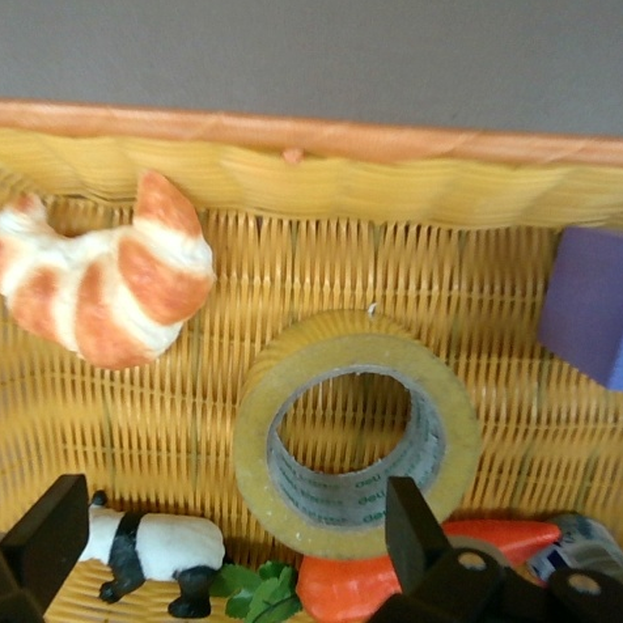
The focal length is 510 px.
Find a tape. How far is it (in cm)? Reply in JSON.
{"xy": [323, 515], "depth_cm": 24.9}
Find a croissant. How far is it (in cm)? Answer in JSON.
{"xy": [111, 295], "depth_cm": 21.4}
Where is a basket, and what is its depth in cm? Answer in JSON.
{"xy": [428, 227], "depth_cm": 25.3}
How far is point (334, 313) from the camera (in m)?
0.26
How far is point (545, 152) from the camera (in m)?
0.18
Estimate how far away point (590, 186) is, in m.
0.20
